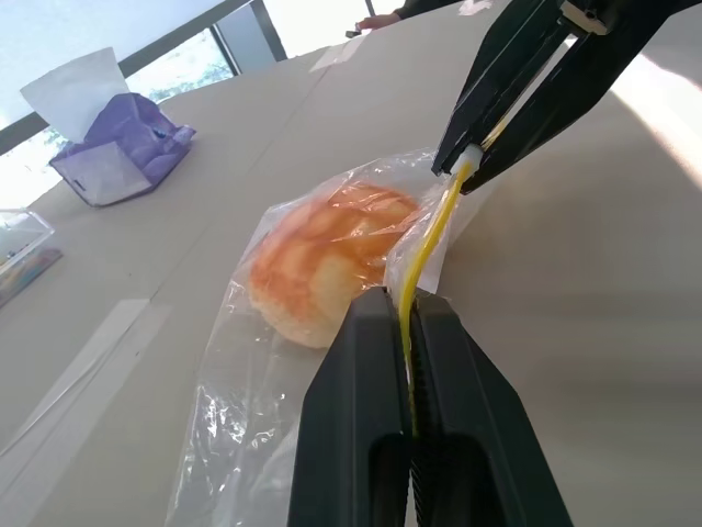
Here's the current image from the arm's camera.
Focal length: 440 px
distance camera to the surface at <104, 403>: 22.4 cm
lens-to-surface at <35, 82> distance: 39.3 cm
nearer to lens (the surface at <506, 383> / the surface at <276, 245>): the surface at <506, 383>
